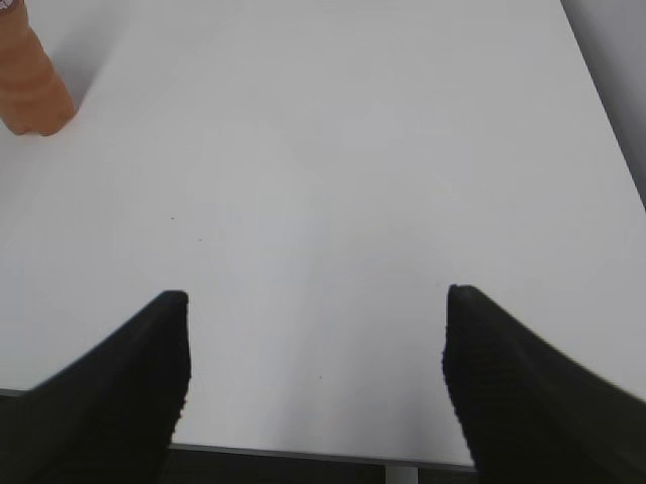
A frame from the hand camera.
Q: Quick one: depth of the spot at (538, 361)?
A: From where the picture was taken, the spot at (538, 361) is about 8.4 cm away.
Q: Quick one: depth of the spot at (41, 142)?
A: From where the picture was taken, the spot at (41, 142) is about 43.6 cm away.
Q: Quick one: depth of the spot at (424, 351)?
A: From where the picture was taken, the spot at (424, 351) is about 33.5 cm away.
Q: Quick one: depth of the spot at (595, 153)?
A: From where the picture was taken, the spot at (595, 153) is about 44.8 cm away.
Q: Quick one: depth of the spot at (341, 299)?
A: From where the picture was taken, the spot at (341, 299) is about 35.6 cm away.
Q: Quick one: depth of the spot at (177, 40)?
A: From where the picture was taken, the spot at (177, 40) is about 52.9 cm away.
